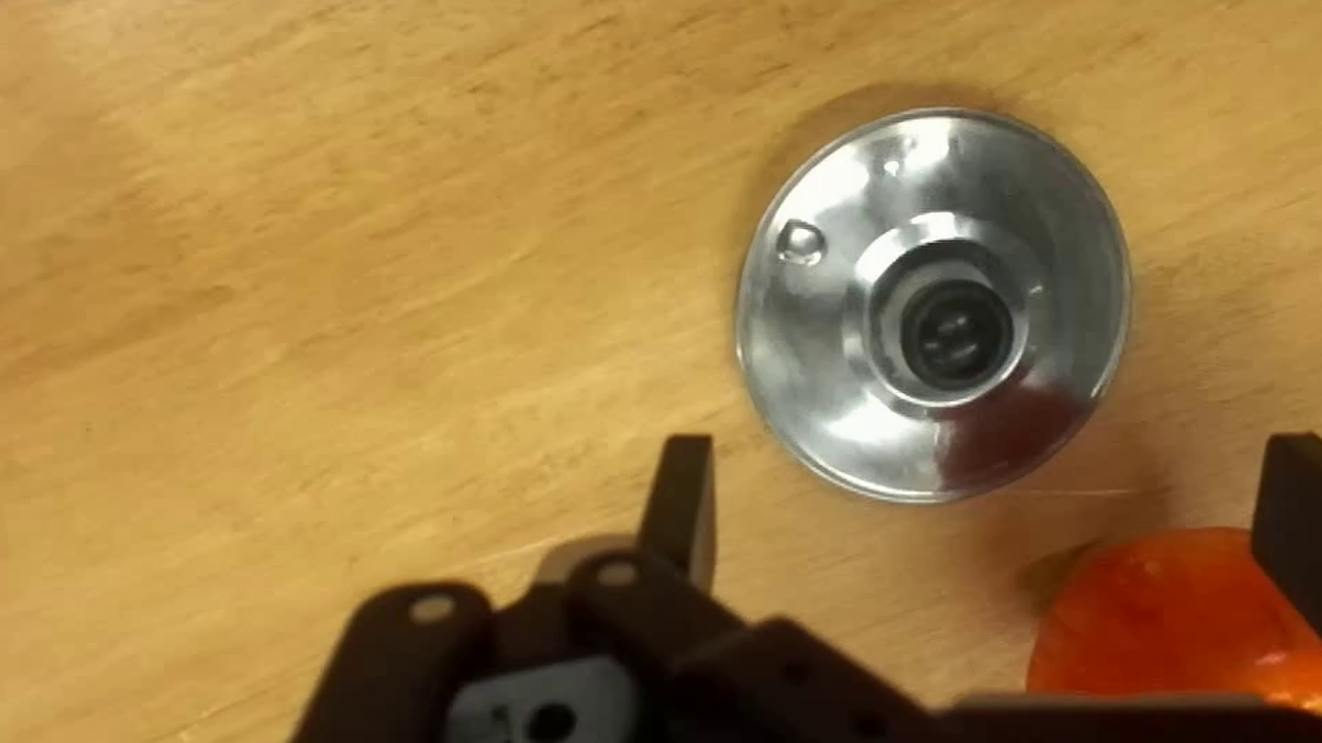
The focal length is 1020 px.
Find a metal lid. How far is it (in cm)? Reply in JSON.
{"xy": [935, 279], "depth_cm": 22.6}
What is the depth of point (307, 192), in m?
0.219
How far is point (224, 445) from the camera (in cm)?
23.0
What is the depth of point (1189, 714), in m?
0.095
